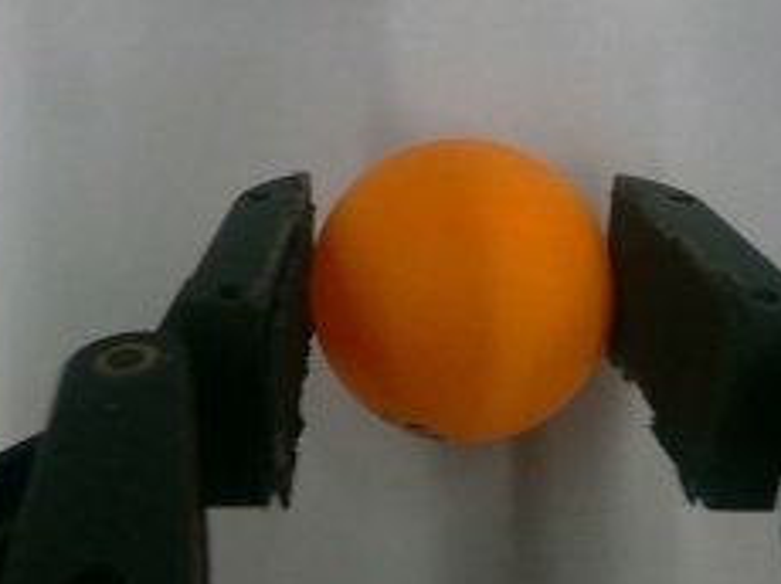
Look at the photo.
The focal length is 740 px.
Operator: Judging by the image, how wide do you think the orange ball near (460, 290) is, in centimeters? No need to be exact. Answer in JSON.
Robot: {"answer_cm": 3}
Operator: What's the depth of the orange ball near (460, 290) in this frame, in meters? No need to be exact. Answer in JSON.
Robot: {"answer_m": 0.08}
